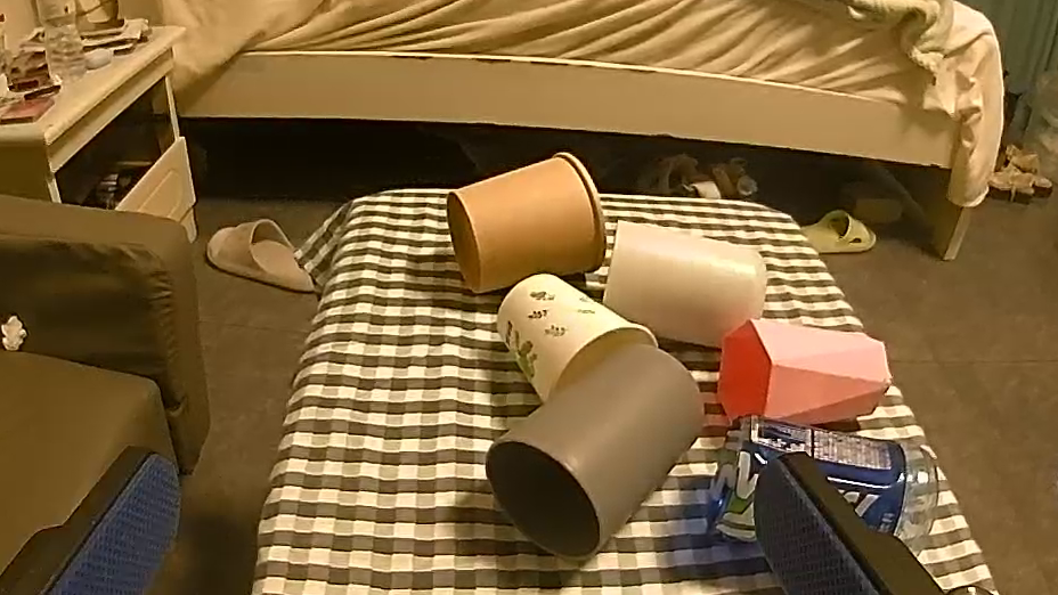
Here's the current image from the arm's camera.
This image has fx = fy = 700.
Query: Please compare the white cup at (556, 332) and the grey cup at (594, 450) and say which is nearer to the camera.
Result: The grey cup
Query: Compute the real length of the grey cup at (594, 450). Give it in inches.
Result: 4.5 inches
